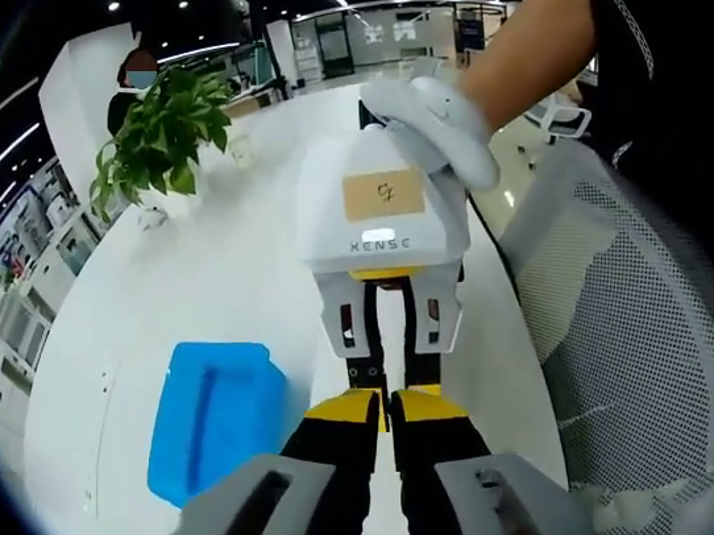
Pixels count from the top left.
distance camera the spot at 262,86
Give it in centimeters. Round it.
From the lens, the spot at 262,86 is about 132 centimeters away.
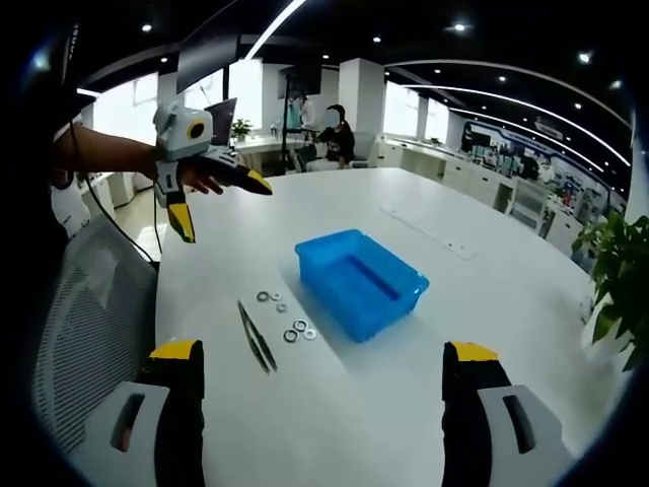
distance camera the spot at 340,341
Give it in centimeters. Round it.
From the lens, the spot at 340,341 is about 24 centimeters away.
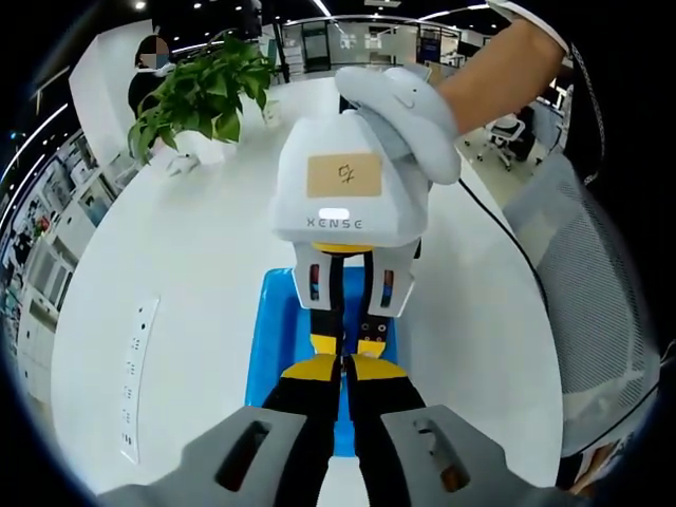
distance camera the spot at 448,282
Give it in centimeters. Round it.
From the lens, the spot at 448,282 is about 25 centimeters away.
